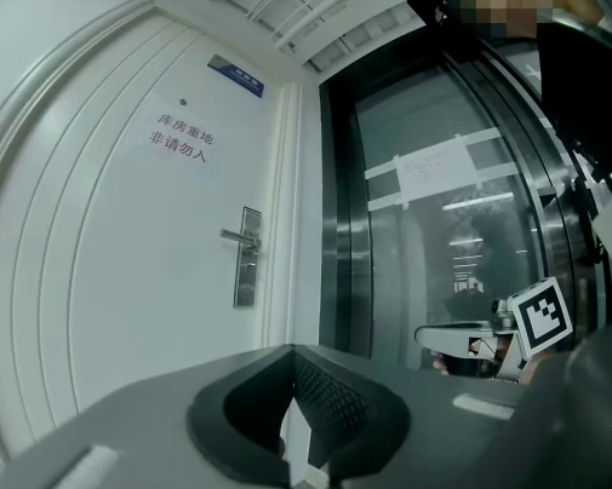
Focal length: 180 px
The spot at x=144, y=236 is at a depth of 37 centimeters.
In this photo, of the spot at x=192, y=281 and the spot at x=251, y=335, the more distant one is the spot at x=251, y=335.
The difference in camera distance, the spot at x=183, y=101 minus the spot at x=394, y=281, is -25 centimeters.
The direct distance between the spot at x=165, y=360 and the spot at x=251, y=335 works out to 27 centimeters.
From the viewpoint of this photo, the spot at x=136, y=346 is 30 centimeters away.
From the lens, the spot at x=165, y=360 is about 34 centimeters away.
